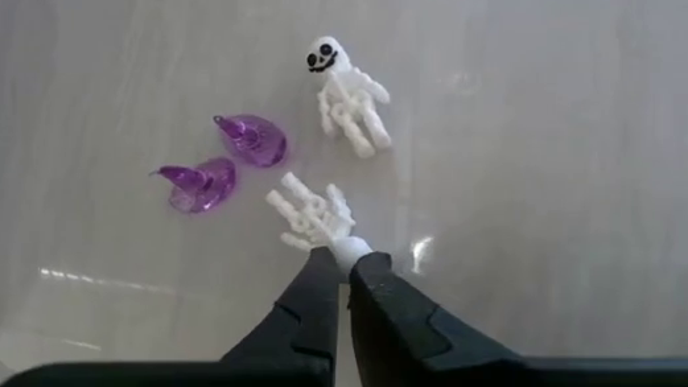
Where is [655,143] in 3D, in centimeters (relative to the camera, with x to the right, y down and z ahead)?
(6.9, -1.1, 10.1)

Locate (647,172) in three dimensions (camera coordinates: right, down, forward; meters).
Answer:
(0.067, -0.005, 0.100)

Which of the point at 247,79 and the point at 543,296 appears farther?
the point at 247,79

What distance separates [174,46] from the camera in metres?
0.145

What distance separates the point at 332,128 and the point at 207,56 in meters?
0.055

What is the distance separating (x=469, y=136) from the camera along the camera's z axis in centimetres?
11.2

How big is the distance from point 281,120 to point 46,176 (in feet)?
0.314

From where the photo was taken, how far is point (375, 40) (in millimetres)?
124

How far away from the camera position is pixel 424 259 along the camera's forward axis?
0.359ft

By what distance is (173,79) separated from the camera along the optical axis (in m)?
0.142

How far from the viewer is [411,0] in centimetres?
12.3

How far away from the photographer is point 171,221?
132 mm

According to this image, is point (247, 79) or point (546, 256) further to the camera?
point (247, 79)

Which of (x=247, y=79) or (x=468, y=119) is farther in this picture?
(x=247, y=79)

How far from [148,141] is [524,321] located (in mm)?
123

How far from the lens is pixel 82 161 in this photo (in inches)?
5.78

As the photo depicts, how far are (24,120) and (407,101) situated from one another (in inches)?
5.85

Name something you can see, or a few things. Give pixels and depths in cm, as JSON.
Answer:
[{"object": "white skeleton", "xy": [346, 99], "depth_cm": 11.4}]
